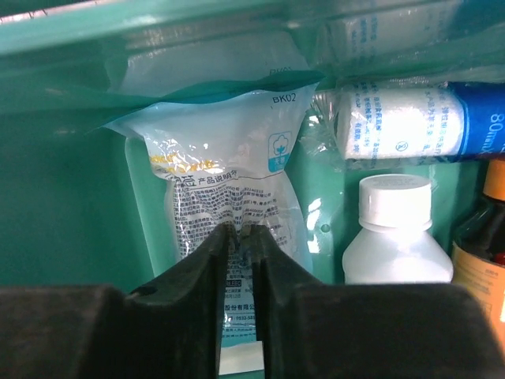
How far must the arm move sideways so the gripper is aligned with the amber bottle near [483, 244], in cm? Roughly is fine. right 10 cm
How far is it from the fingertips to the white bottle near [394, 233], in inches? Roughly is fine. 3 in
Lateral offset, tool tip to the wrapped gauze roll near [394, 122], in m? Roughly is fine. right 0.06 m
